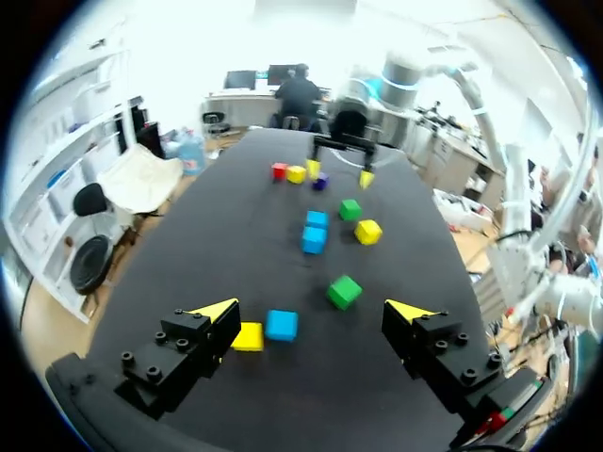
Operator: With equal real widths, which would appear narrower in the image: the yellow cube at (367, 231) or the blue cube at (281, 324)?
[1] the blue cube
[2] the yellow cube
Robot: [2]
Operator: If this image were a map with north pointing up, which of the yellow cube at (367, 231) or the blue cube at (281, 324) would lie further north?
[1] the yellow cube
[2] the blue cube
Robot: [1]
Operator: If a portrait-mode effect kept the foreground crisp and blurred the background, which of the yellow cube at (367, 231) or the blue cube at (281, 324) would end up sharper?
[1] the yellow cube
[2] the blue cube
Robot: [2]
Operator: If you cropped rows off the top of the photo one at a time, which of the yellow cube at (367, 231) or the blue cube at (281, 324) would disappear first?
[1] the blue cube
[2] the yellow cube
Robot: [2]
